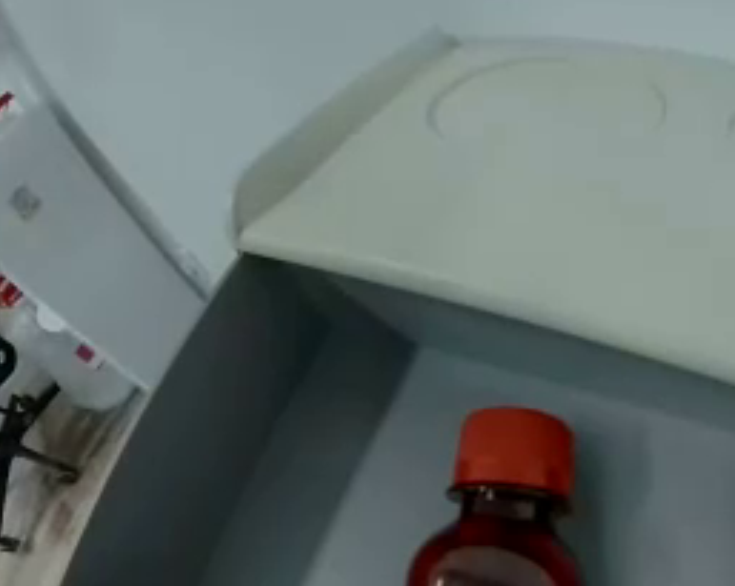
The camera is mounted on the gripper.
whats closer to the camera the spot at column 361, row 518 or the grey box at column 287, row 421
the spot at column 361, row 518
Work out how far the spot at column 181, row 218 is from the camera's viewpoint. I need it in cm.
88.3 cm
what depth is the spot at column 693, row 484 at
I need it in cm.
9.0 cm
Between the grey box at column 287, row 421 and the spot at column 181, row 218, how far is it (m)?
0.822 m
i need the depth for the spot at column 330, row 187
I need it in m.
0.131 m
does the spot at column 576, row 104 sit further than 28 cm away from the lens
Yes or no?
no
